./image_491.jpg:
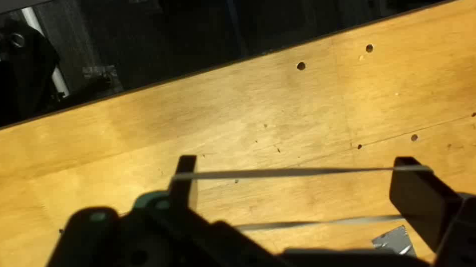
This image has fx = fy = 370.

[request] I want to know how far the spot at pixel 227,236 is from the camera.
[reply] 94 mm
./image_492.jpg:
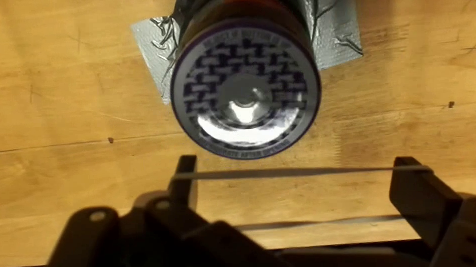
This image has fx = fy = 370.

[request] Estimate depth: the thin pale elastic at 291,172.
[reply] 342 mm
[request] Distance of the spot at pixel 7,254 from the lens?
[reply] 407 mm
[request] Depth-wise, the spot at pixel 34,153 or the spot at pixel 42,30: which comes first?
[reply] the spot at pixel 42,30
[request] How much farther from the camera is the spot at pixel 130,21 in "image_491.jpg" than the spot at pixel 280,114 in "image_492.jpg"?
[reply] 1076 mm
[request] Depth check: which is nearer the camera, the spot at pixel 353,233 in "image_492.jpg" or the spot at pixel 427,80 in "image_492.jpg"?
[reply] the spot at pixel 427,80 in "image_492.jpg"
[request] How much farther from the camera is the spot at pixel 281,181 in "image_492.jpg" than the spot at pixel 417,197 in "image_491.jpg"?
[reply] 210 mm
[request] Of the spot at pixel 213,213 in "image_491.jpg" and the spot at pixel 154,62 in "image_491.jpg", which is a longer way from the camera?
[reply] the spot at pixel 154,62 in "image_491.jpg"
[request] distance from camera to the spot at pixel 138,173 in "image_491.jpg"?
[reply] 457 mm
